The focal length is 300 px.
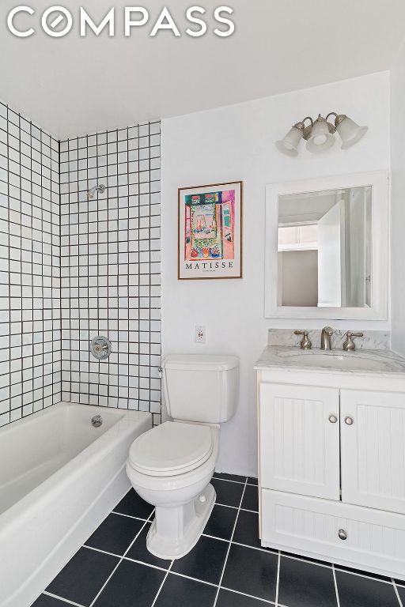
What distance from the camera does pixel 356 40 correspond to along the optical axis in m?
1.42

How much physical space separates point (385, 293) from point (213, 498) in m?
1.46

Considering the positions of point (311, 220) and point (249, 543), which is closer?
point (249, 543)

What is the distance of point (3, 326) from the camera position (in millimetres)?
1813

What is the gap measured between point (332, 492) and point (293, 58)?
6.67ft

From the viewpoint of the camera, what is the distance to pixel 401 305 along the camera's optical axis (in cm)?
146

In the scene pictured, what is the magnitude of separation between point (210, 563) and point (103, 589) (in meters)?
0.43

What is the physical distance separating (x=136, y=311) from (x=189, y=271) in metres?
0.47

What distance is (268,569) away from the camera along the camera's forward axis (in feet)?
4.05

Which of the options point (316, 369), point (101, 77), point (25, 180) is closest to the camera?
point (316, 369)

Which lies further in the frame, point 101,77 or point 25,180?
point 25,180

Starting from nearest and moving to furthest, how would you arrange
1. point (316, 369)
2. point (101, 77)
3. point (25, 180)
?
point (316, 369), point (101, 77), point (25, 180)

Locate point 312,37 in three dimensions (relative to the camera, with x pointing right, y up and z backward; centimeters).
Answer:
(51, 124, -140)

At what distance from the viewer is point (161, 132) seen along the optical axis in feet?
6.57

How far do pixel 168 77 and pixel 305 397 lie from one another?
178 cm

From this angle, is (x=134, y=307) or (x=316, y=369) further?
(x=134, y=307)

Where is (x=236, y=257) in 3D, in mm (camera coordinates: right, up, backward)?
(206, 284, -1847)

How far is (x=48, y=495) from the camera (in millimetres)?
1173

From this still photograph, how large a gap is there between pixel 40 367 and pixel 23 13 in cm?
190

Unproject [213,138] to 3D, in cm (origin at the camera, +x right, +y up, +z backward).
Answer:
(7, 104, -191)

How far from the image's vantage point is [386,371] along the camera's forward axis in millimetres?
1187

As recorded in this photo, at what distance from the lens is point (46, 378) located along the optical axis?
2139 millimetres

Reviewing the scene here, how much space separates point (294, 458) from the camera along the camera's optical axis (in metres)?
1.28
